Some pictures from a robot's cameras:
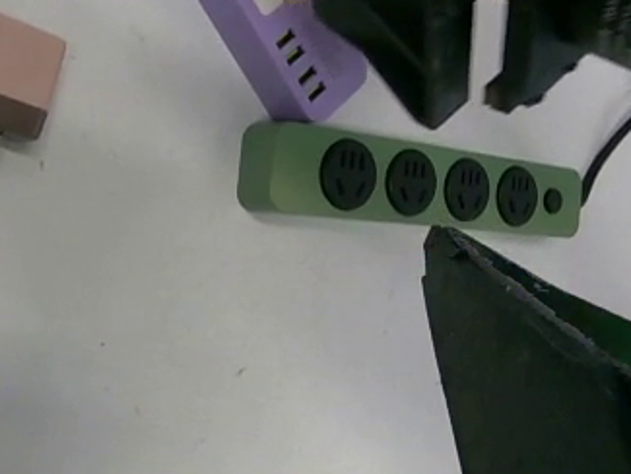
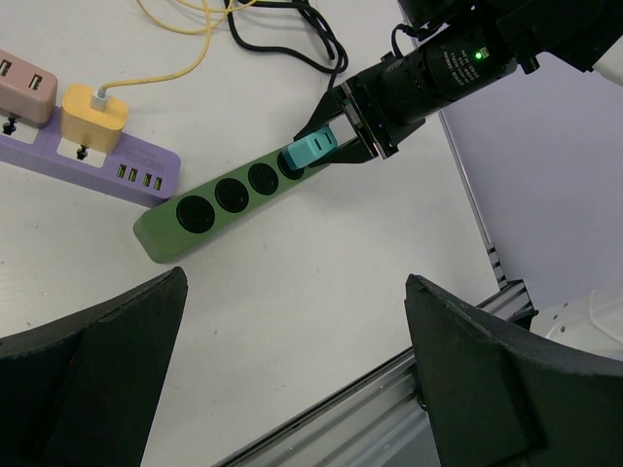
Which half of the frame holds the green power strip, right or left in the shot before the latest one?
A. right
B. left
A. right
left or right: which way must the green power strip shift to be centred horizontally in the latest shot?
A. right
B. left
A. right
